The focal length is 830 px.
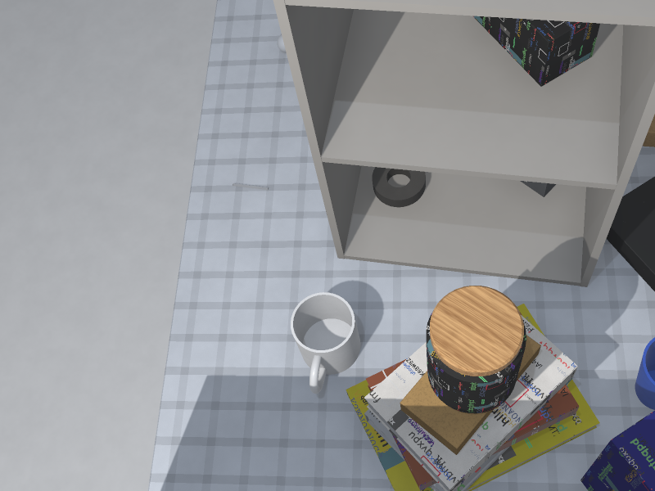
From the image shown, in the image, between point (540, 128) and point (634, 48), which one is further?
point (540, 128)

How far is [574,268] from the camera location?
1031 mm

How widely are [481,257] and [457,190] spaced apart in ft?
0.339

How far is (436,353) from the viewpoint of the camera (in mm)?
737

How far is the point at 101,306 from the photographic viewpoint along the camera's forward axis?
1893 mm

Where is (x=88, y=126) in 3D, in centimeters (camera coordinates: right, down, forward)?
(-61.3, -30.6, 213.2)

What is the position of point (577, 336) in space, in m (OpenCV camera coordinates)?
(0.301, 0.110, 1.000)

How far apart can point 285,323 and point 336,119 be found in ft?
0.964

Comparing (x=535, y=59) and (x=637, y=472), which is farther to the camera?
(x=535, y=59)

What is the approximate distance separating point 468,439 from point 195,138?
1399 mm

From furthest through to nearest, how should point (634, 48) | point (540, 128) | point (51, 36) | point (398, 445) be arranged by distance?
point (51, 36)
point (398, 445)
point (540, 128)
point (634, 48)

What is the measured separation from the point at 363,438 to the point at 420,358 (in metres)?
0.148

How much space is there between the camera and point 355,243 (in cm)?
108.3

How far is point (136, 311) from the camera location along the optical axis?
73.89 inches

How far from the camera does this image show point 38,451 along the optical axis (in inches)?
69.13

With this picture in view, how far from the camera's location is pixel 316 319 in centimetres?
103.7

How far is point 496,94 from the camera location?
87.7 centimetres
